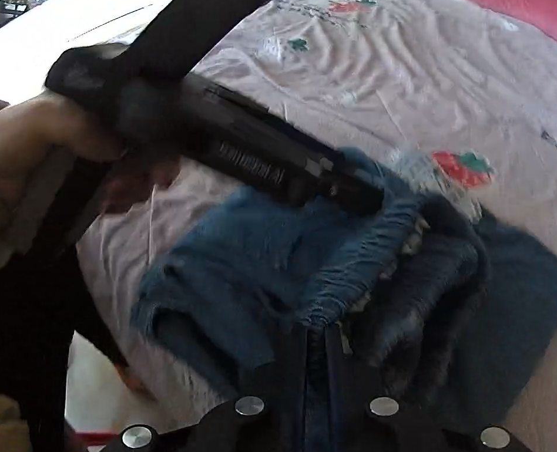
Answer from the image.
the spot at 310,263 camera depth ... 167 mm
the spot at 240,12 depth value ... 122 mm
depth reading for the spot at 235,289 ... 164 mm
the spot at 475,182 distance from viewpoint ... 265 mm
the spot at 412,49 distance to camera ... 438 mm
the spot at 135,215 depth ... 285 mm
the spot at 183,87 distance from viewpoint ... 132 mm
